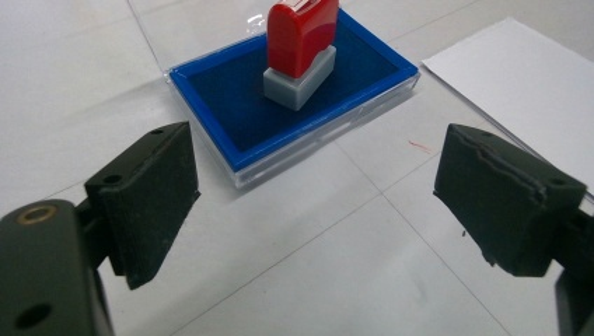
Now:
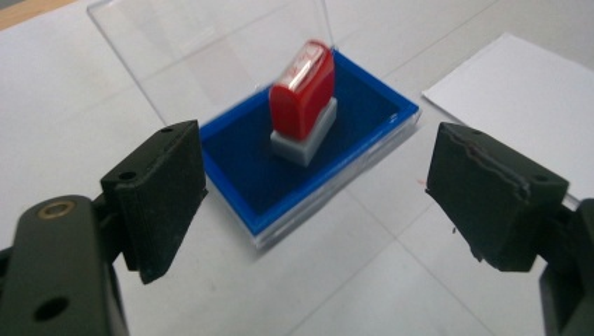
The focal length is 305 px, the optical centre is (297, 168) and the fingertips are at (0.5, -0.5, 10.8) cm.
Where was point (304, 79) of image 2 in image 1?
[306, 3]
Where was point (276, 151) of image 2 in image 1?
[267, 93]
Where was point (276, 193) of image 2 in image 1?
[263, 133]
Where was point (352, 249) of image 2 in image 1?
[335, 199]
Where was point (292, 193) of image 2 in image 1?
[279, 135]
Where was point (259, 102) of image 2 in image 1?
[255, 47]
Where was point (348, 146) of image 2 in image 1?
[342, 97]
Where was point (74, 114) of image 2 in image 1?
[54, 39]
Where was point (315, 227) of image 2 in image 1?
[300, 174]
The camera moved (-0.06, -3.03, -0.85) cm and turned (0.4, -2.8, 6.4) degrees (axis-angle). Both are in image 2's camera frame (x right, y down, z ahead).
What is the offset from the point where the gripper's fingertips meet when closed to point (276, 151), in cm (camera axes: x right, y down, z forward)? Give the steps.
Same point in image 1: (267, 93)
Lens distortion: small
With the camera's turn undone = (267, 93) rotated by (-0.4, 2.8, -6.4) degrees = (274, 99)
Parallax in y = 99 - 151 = -52 px
Pixels from centre = 99 - 168 = -69 px
Depth = (focal length · move down - pixels from centre · move ahead) / parallax = (305 · (-3.03) - (-69) · (-0.85)) / (-52) = (-924.15 - 58.65) / (-52) = -982.8 / (-52) = 18.9 cm
Right of the camera = (x - centre x) · depth / focal length = (276 - 297) · 18.9 / 305 = -1.3 cm
Down from the camera = (y - centre y) · depth / focal length = (151 - 168) · 18.9 / 305 = -1.1 cm
Offset = (right, down, depth) - fingertips = (-1.3, -1.1, 18.9) - (0.5, -0.5, 10.8) = (-1.8, -0.6, 8.1) cm
Would closing now pinch that exact spot? no
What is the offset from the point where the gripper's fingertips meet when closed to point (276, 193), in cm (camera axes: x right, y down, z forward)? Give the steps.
Same point in image 1: (263, 133)
Lens distortion: small
With the camera's turn undone = (263, 133) rotated by (-0.4, 2.8, -6.4) degrees = (274, 138)
Parallax in y = 138 - 193 = -55 px
Pixels from centre = 138 - 168 = -30 px
Depth = (focal length · move down - pixels from centre · move ahead) / parallax = (305 · (-3.03) - (-30) · (-0.85)) / (-55) = (-924.15 - 25.5) / (-55) = -949.65 / (-55) = 17.3 cm
Right of the camera = (x - centre x) · depth / focal length = (276 - 297) · 17.3 / 305 = -1.2 cm
Down from the camera = (y - centre y) · depth / focal length = (193 - 168) · 17.3 / 305 = 1.4 cm
Offset = (right, down, depth) - fingertips = (-1.2, 1.4, 17.3) - (0.5, -0.5, 10.8) = (-1.7, 1.9, 6.5) cm
Would closing now pinch that exact spot? no
